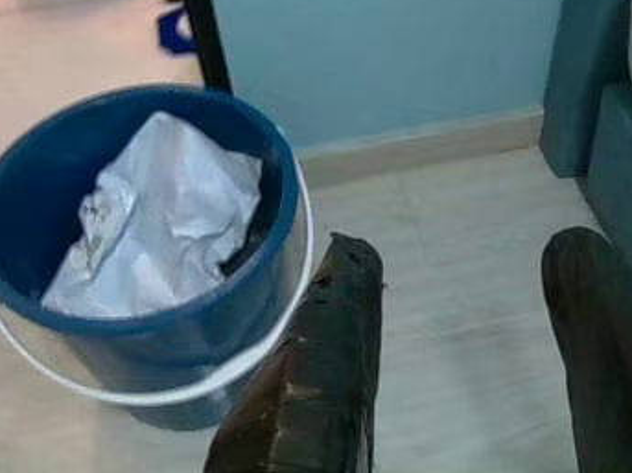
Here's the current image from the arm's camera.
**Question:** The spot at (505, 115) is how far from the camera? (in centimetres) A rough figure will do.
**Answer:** Approximately 105 cm.

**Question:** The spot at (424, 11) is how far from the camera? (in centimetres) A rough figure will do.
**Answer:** Approximately 89 cm.

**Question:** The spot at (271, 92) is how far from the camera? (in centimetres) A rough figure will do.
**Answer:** Approximately 96 cm.

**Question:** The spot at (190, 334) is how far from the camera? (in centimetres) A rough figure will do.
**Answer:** Approximately 69 cm.

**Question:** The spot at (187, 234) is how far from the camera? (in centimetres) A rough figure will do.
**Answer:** Approximately 82 cm.

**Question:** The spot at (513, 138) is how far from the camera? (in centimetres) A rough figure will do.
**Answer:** Approximately 108 cm.

